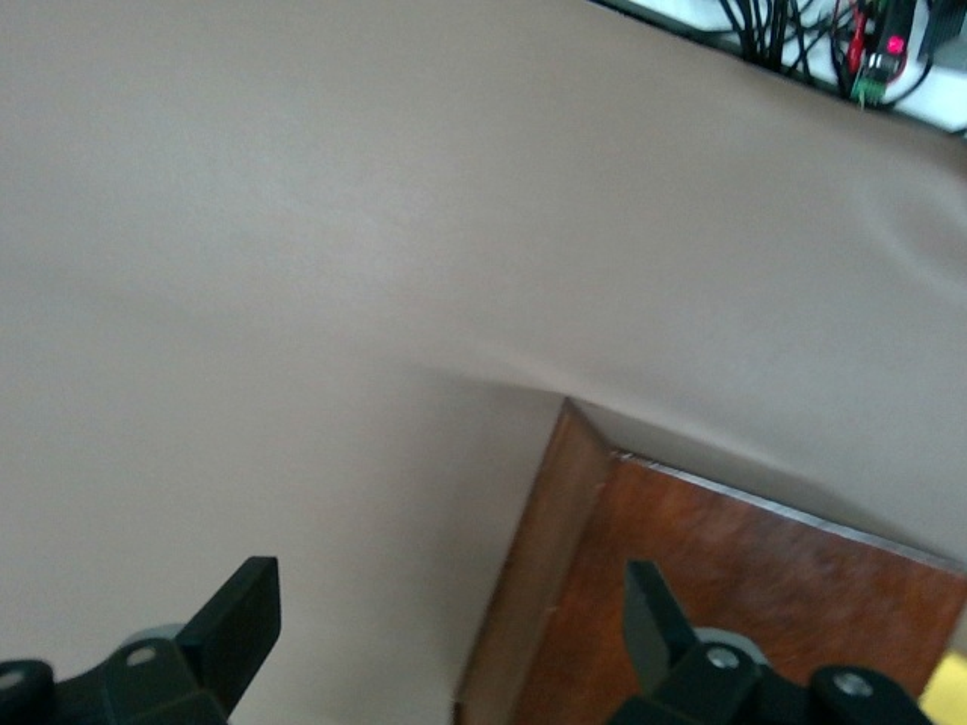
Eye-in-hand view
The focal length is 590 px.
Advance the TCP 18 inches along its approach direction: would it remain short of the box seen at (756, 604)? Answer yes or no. no
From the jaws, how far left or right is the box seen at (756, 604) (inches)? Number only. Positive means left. -7.3
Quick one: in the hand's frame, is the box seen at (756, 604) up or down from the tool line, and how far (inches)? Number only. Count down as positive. 4.3
